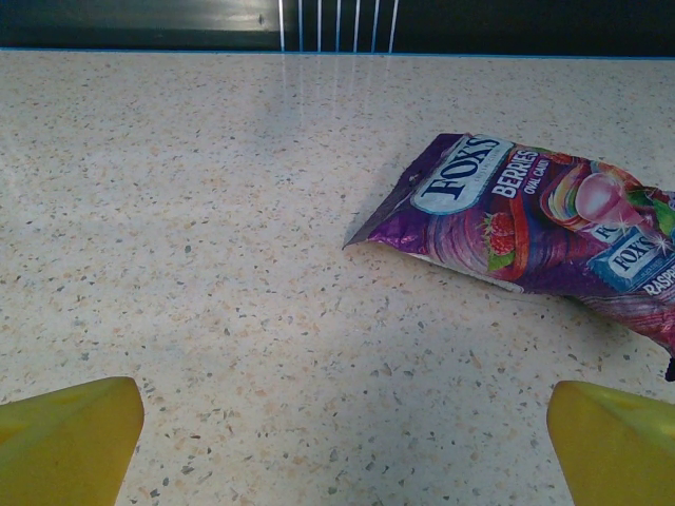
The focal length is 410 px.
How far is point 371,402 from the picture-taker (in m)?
0.168

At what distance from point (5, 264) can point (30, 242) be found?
0.016 meters

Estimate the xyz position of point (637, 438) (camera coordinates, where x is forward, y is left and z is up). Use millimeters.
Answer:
(67, -49, -31)

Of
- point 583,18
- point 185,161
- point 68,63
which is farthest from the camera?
point 583,18

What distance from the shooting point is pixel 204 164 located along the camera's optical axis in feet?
0.876

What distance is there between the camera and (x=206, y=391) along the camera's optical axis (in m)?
0.168

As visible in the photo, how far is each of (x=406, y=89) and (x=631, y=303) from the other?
25.4 centimetres

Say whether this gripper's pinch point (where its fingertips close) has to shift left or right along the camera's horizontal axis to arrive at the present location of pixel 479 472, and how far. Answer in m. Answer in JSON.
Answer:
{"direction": "right", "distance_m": 0.052}

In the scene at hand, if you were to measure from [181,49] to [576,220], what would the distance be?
0.393 metres

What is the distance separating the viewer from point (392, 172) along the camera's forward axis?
271 mm

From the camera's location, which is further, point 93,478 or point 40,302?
point 40,302

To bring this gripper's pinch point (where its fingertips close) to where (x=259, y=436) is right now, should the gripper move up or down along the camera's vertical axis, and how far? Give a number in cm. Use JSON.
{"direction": "down", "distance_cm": 3.7}

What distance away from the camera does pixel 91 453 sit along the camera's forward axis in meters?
0.078

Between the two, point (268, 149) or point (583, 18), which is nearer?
point (268, 149)

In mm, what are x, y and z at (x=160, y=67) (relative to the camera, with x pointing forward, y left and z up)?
(357, 155, 162)

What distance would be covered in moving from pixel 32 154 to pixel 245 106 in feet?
0.484

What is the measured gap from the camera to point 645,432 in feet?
0.221

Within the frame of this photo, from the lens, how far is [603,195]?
0.630ft

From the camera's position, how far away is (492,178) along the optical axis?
0.690ft

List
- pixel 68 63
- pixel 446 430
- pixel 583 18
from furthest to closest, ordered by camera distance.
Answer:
1. pixel 583 18
2. pixel 68 63
3. pixel 446 430

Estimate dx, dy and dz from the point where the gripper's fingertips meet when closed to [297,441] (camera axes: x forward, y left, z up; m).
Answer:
(0.063, 0.016, -0.038)

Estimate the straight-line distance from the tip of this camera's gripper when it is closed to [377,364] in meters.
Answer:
0.089

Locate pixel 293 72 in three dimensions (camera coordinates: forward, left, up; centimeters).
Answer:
(36.2, 3.9, 16.0)

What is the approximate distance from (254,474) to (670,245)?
7.56 inches

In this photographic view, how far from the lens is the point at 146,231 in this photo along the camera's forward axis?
0.740ft

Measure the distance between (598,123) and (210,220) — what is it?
0.309 metres

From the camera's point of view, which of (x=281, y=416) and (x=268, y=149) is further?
(x=268, y=149)
